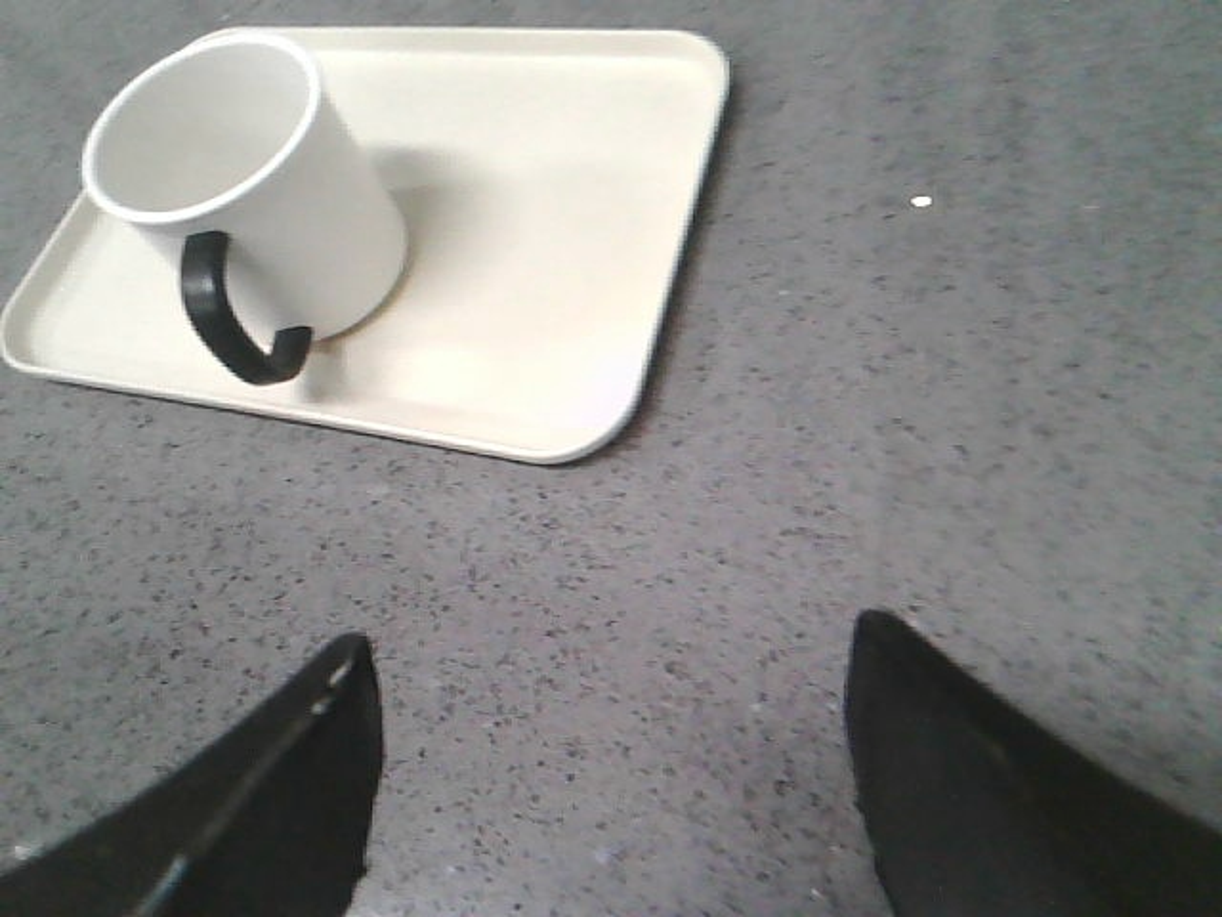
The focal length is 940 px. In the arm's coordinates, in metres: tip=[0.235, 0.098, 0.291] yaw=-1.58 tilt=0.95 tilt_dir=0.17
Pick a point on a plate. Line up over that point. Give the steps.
Plate: at (552, 232)
Where the gripper would land: (786, 884)
Error right in the image ≈ -0.068 m
Error up in the image ≈ 0.250 m
Image right, in the arm's axes = (cos(yaw), sin(yaw)) = (cos(-1.58), sin(-1.58)) = (-0.009, -1.000)
Image up, in the arm's axes = (-sin(yaw), cos(yaw)) = (1.000, -0.009)
Move = error right × image right + error up × image up = -0.068 × (-0.009, -1.000) + 0.250 × (1.000, -0.009) = (0.251, 0.066) m
Target = tip + move = (0.235, 0.098) + (0.251, 0.066) = (0.486, 0.164) m
Distance to move = √(0.251² + 0.066²) = 0.260 m
Lined up before moving (within 0.02 m)? 0.260 ≥ 0.02, so no
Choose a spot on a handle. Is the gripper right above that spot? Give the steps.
Handle: at (233, 327)
Where the gripper would land: (786, 884)
Error right in the image ≈ -0.163 m
Error up in the image ≈ 0.172 m
Image right, in the arm's axes = (cos(yaw), sin(yaw)) = (cos(-1.58), sin(-1.58)) = (-0.009, -1.000)
Image up, in the arm's axes = (-sin(yaw), cos(yaw)) = (1.000, -0.009)
Move = error right × image right + error up × image up = -0.163 × (-0.009, -1.000) + 0.172 × (1.000, -0.009) = (0.173, 0.161) m
Target = tip + move = (0.235, 0.098) + (0.173, 0.161) = (0.408, 0.259) m
Distance to move = √(0.173² + 0.161²) = 0.236 m
Lined up (within 0.02 m)? 0.236 ≥ 0.02, so no
